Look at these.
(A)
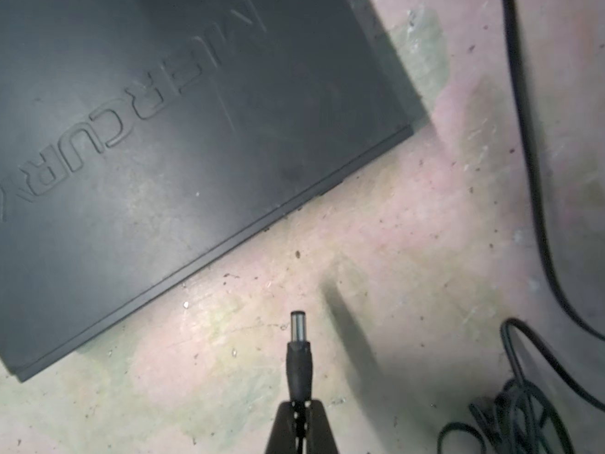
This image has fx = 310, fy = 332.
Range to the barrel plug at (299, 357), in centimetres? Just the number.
9.5
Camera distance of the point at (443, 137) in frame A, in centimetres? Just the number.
11.8
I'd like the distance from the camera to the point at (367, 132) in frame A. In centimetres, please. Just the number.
10.3
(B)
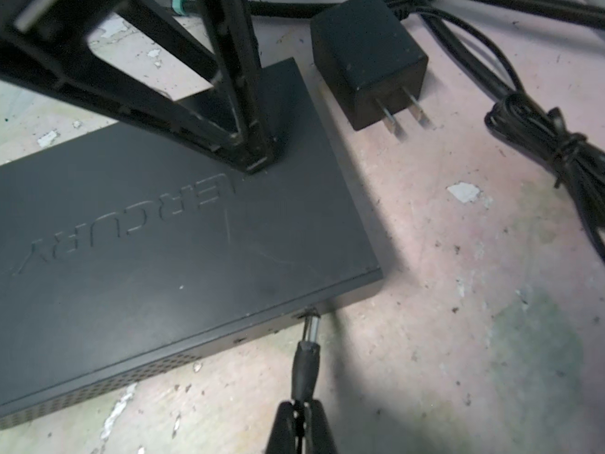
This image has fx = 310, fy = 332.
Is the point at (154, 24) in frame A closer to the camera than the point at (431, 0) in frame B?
Yes.
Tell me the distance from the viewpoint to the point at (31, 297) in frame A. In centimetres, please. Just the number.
11.3
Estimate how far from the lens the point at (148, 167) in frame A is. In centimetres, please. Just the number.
10.9
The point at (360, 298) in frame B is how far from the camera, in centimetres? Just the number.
12.0
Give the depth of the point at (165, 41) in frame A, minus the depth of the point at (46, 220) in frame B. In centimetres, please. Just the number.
-2.1
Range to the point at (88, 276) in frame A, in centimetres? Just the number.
11.1
